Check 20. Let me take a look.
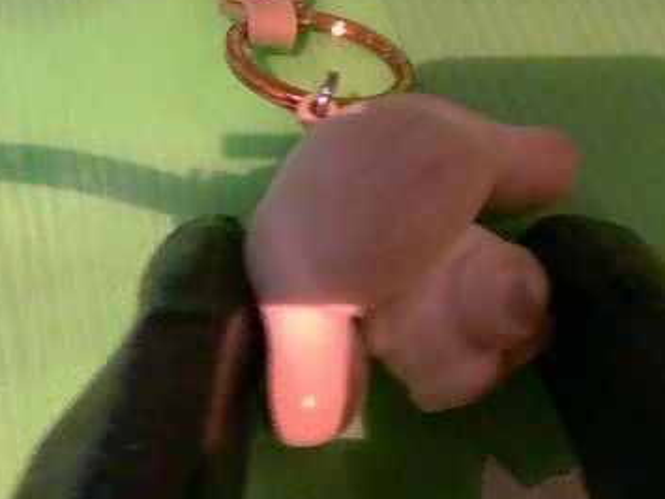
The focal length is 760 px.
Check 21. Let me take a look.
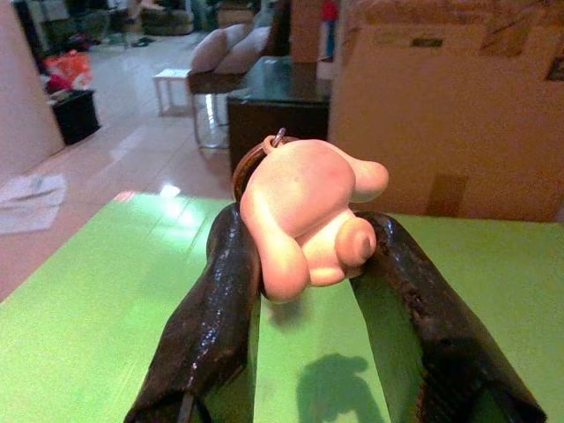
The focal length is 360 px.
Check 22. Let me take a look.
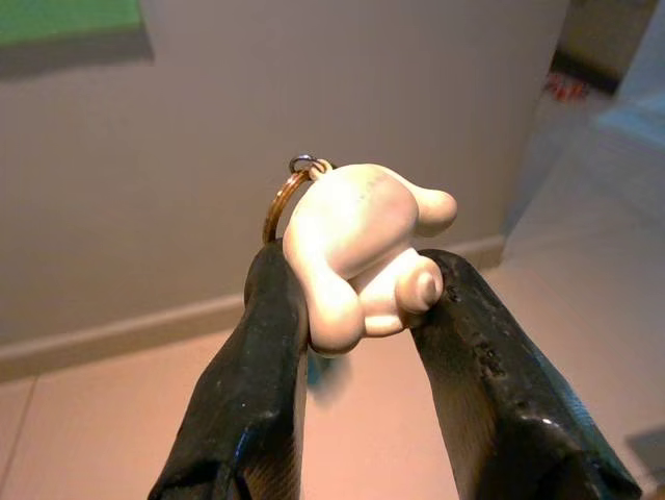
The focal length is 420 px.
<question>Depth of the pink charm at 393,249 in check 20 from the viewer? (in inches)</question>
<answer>Measured from the camera, the pink charm at 393,249 in check 20 is 3.3 in away.</answer>
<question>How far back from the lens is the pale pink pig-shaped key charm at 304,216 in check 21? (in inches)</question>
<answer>In camera coordinates, the pale pink pig-shaped key charm at 304,216 in check 21 has a depth of 3.2 in.</answer>
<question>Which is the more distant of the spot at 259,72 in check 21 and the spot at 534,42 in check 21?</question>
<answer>Out of the spot at 259,72 in check 21 and the spot at 534,42 in check 21, the one further from the camera is the spot at 259,72 in check 21.</answer>
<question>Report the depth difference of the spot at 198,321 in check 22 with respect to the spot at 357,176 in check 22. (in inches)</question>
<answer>From the viewpoint, the spot at 198,321 in check 22 is farther than the spot at 357,176 in check 22 by approximately 32.4 in.</answer>
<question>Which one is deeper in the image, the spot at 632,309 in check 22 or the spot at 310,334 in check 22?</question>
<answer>Between the spot at 632,309 in check 22 and the spot at 310,334 in check 22, the one that lies farther from the camera is the spot at 632,309 in check 22.</answer>
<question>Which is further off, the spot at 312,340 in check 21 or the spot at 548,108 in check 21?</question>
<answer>From the camera's viewpoint, the farther of the spot at 312,340 in check 21 and the spot at 548,108 in check 21 is the spot at 548,108 in check 21.</answer>
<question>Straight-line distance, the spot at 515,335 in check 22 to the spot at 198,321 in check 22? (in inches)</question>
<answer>The actual distance between the spot at 515,335 in check 22 and the spot at 198,321 in check 22 is close to 36.0 in.</answer>
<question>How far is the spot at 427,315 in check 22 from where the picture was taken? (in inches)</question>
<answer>The spot at 427,315 in check 22 appears at a camera distance of 3.4 in.</answer>
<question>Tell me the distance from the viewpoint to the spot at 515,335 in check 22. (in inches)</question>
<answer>Relative to the camera, the spot at 515,335 in check 22 sits at a depth of 2.7 in.</answer>
